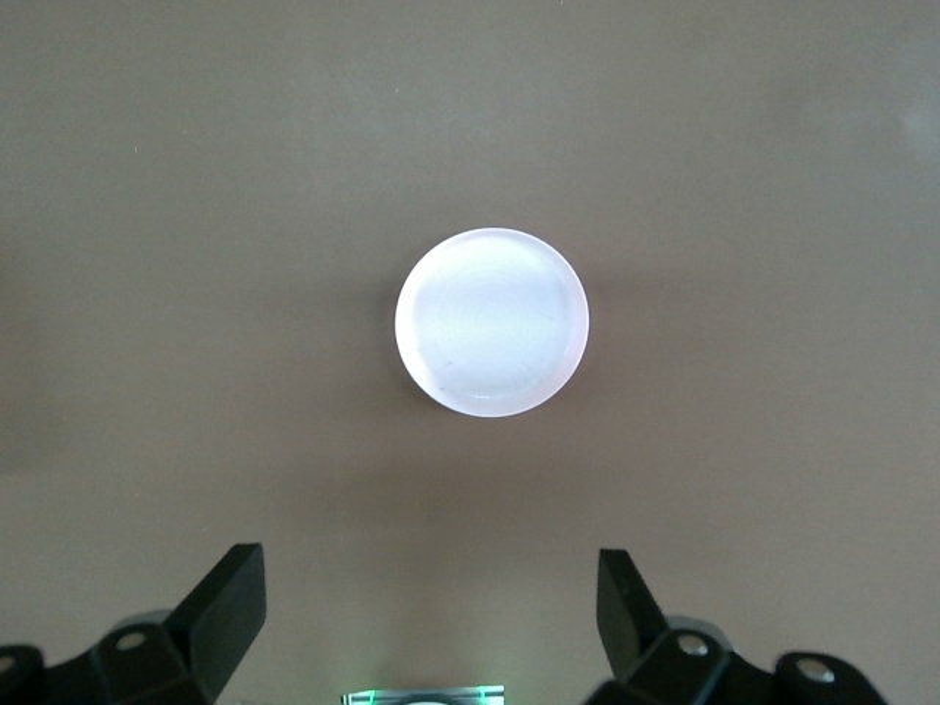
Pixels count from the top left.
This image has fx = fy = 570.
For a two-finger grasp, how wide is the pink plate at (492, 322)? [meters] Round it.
0.19 meters or so.
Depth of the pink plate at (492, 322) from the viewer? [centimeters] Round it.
The pink plate at (492, 322) sits about 56 centimeters away.
